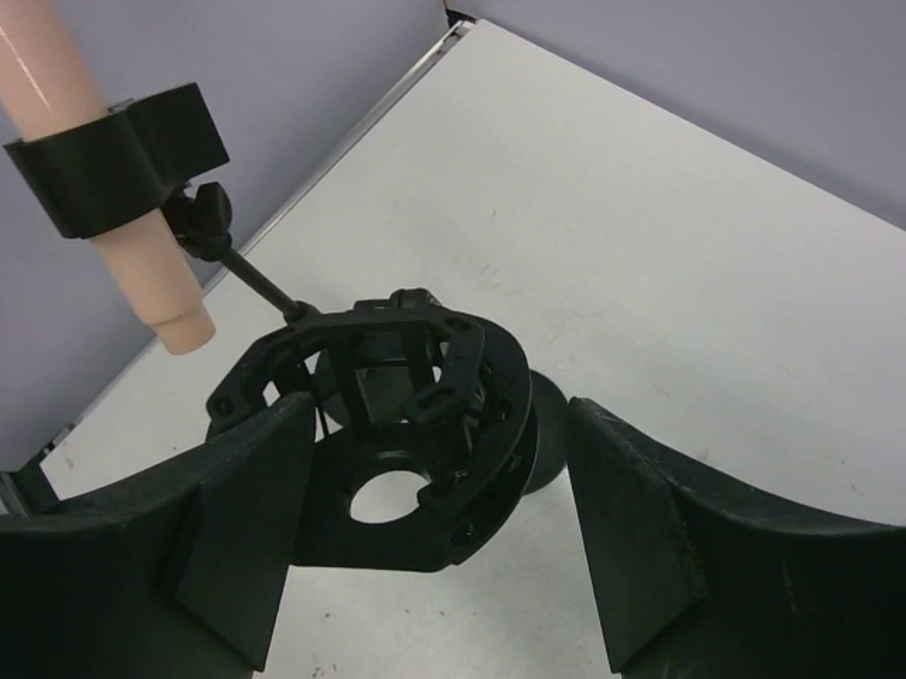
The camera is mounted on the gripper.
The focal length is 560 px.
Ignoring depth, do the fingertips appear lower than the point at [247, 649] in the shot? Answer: no
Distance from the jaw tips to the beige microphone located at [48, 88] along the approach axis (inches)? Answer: 4.8 in
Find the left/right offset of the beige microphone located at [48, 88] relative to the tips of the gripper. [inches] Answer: 5.8 in to the left
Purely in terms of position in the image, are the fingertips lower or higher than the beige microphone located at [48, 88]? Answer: lower
